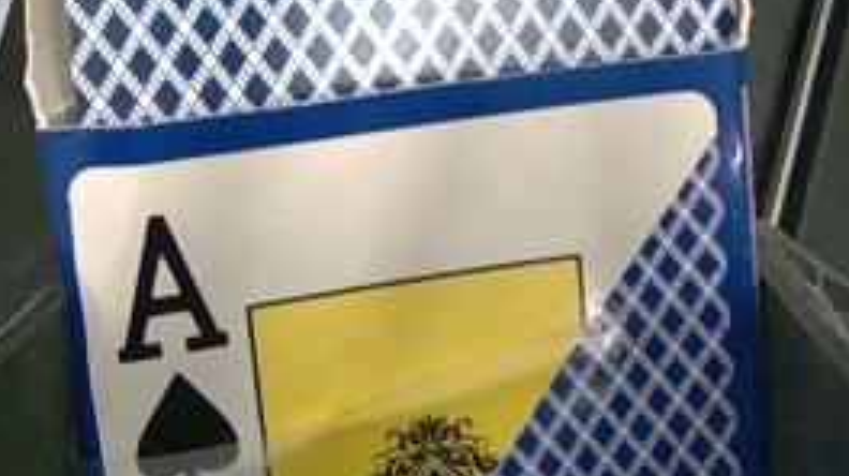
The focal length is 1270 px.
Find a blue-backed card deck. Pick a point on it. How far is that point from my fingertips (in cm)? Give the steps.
Where the fingertips would meet: at (449, 240), depth ~ 14.9 cm
Blue-backed card deck: at (393, 30), depth ~ 11.4 cm
Forward = object depth - fingertip depth = 11.4 - 14.9 = -3.5 cm
Right of the fingertips ~ -0.4 cm
Down from the fingertips ~ -2.3 cm
Total distance = sqrt(forward**2 + right**2 + down**2) = sqrt((-3.5)**2 + (-0.4)**2 + (-2.3)**2) = 4.2 cm
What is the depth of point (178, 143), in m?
0.110
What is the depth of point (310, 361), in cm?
11.4
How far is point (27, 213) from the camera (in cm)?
33.3
